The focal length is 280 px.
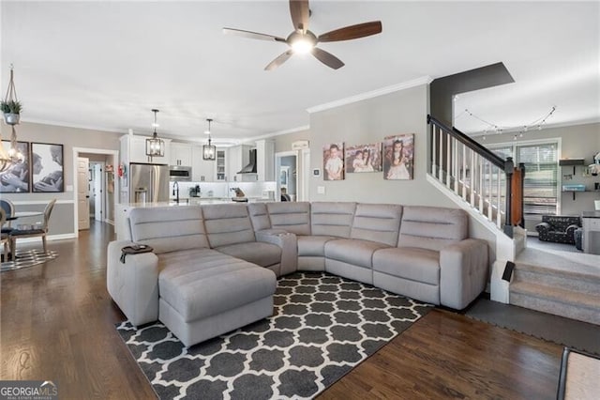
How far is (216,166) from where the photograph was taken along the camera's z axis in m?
9.11

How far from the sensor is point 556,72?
12.2 ft

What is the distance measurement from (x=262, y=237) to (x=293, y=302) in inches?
48.7

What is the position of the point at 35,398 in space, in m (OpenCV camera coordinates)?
(-1.60, 1.20, 1.70)

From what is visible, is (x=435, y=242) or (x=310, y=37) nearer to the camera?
(x=310, y=37)

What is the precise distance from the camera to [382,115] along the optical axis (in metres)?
4.43

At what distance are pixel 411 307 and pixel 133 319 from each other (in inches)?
105

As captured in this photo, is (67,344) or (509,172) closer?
(67,344)

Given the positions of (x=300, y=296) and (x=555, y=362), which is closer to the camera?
(x=555, y=362)

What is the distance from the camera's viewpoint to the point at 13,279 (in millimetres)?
3695

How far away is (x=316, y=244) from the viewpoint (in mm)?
4027

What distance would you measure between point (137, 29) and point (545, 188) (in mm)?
8986

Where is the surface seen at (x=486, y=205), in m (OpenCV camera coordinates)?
(2.54, 0.07, 3.84)

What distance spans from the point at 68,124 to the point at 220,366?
24.2 feet

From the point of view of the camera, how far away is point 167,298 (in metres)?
2.35

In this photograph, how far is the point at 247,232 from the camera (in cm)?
401

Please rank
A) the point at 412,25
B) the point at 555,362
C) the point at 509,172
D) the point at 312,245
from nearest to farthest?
the point at 555,362
the point at 412,25
the point at 509,172
the point at 312,245

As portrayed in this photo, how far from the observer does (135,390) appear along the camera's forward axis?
5.73 feet

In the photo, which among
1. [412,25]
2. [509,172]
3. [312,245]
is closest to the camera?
[412,25]

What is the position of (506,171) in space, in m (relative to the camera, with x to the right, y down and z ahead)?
(2.32, -0.32, 3.16)

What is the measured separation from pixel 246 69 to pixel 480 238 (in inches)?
142

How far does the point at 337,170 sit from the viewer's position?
510cm

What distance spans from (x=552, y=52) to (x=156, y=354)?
4930mm
